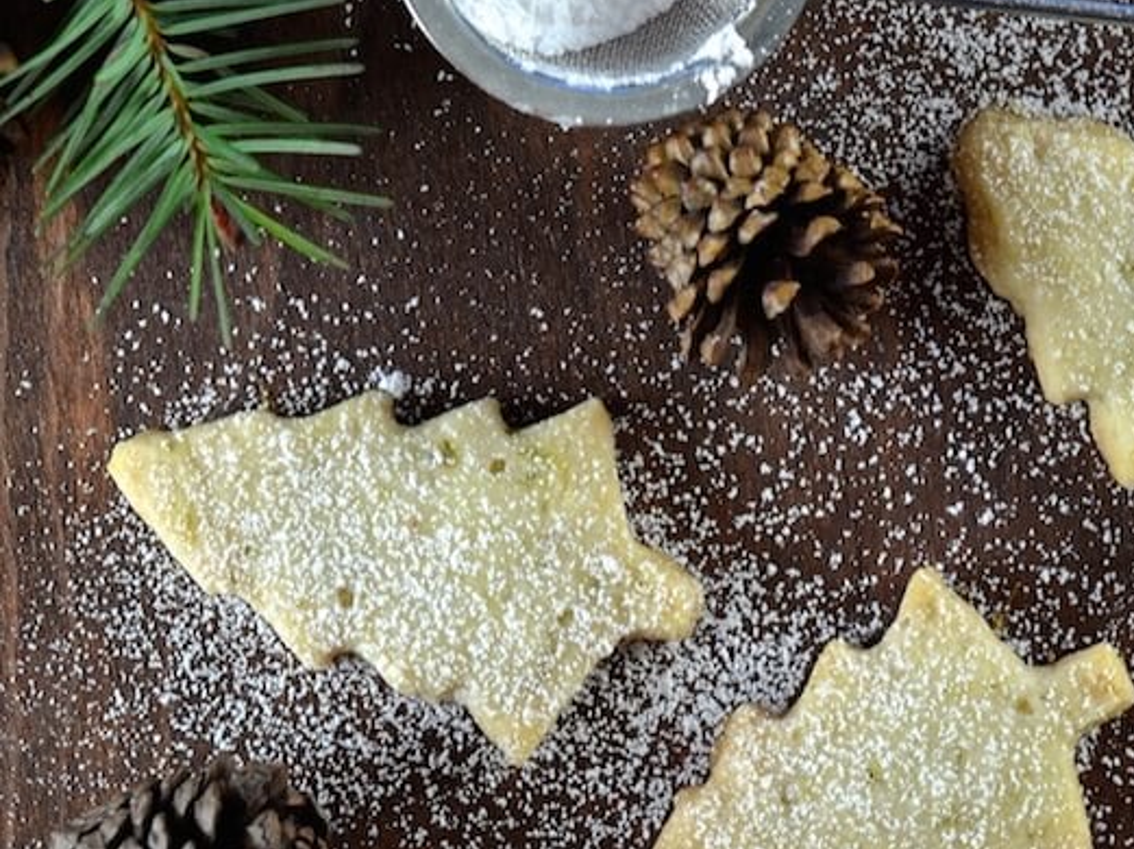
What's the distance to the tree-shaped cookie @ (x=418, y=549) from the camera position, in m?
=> The range from the camera to the tree-shaped cookie @ (x=418, y=549) is 0.578 meters.
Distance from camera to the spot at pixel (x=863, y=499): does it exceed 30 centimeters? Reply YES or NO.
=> YES
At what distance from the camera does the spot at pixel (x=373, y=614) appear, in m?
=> Measured from the camera, the spot at pixel (x=373, y=614) is 0.578 meters away.
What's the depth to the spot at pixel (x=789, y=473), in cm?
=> Along the camera's viewing axis, the spot at pixel (x=789, y=473) is 58.8 centimeters out.
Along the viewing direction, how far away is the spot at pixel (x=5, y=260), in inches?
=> The spot at pixel (x=5, y=260) lies at roughly 23.0 inches from the camera.
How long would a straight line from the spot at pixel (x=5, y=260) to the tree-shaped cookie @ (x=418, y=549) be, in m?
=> The Euclidean distance from the spot at pixel (x=5, y=260) to the tree-shaped cookie @ (x=418, y=549) measures 0.084 meters.
